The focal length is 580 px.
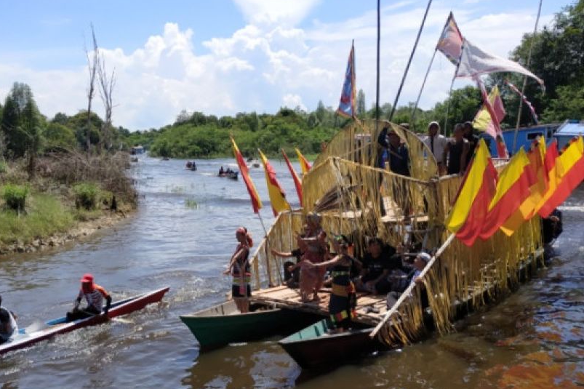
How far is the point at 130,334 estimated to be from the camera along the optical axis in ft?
37.3

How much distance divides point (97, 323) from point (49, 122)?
5787 centimetres

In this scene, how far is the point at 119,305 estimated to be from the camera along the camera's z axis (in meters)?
12.2

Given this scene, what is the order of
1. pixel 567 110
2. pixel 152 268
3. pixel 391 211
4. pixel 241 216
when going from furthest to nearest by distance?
pixel 567 110 → pixel 241 216 → pixel 152 268 → pixel 391 211

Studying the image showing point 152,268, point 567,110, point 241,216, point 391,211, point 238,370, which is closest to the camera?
point 238,370

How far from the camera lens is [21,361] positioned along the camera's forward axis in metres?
9.86

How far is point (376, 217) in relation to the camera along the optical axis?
11.0 meters

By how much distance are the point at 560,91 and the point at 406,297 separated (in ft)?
126

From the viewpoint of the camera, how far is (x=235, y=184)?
44.9 meters

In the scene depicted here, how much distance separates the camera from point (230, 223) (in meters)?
26.0

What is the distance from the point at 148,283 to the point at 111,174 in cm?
1409

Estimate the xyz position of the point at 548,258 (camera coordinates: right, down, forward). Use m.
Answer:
(7.28, 1.85, 17.24)

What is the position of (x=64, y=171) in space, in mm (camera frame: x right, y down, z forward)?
(-11157, -1152, 27682)

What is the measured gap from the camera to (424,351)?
989cm

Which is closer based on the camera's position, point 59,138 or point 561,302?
point 561,302

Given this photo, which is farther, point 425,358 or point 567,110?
point 567,110

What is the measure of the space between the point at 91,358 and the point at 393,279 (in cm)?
569

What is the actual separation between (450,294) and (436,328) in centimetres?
67

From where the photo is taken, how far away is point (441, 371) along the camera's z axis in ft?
30.0

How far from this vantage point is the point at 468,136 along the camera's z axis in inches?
482

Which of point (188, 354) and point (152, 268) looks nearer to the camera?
point (188, 354)

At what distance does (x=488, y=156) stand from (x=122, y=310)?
25.8 ft

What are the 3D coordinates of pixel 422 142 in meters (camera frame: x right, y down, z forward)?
(2.50, -1.00, 11.50)
